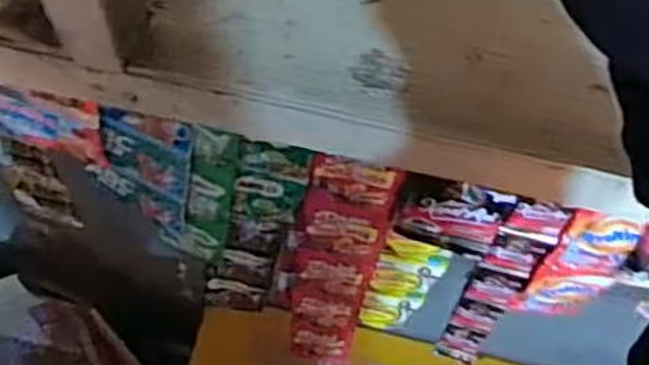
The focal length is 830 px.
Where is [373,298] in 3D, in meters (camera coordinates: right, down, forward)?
(0.061, 0.142, 1.028)

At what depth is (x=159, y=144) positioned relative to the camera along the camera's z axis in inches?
29.28

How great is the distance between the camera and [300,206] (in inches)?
32.95

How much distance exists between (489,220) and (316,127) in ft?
1.068

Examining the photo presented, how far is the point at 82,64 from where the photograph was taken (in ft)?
1.477

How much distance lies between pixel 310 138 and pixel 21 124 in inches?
16.91

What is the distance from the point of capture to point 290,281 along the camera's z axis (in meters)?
1.023

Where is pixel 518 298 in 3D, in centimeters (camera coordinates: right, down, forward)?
(20.3, 12.1, 87.7)

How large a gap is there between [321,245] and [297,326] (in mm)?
287

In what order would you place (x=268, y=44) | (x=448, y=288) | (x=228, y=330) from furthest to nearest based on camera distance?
(x=228, y=330), (x=448, y=288), (x=268, y=44)

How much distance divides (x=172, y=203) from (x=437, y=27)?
42.0cm

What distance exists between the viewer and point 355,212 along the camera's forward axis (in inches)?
32.13

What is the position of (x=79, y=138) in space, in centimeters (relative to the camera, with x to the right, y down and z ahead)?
(-23.0, -4.1, 77.7)

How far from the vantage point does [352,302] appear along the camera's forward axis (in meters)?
1.026

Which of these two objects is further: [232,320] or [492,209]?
[232,320]

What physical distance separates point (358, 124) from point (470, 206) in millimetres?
300

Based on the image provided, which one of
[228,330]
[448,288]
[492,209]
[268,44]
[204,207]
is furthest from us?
[228,330]

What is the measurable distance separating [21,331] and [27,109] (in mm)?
1042

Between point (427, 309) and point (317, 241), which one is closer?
point (317, 241)

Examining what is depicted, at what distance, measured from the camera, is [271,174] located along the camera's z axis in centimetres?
76.9

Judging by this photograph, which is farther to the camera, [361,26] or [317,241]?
[317,241]

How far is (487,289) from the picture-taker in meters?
0.895

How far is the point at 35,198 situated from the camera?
105.2cm
